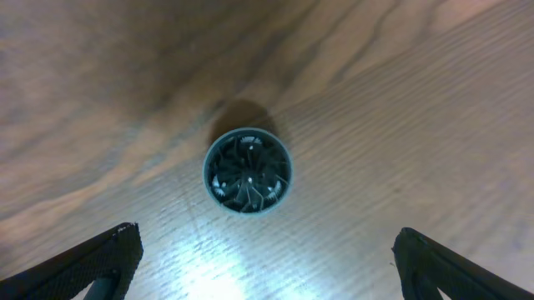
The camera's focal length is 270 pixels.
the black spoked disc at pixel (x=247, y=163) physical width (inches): 1.9
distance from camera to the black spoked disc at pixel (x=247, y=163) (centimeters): 14.9
